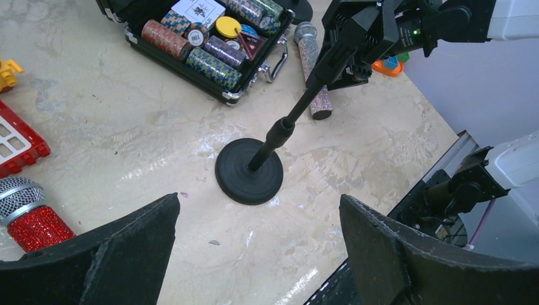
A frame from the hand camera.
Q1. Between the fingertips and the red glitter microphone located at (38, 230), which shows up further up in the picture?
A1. the fingertips

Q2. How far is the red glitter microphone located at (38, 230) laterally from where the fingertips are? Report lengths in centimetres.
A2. left: 23.0 cm

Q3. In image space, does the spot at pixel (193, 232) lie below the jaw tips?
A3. yes

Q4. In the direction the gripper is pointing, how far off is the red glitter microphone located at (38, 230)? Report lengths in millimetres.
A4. 45 mm

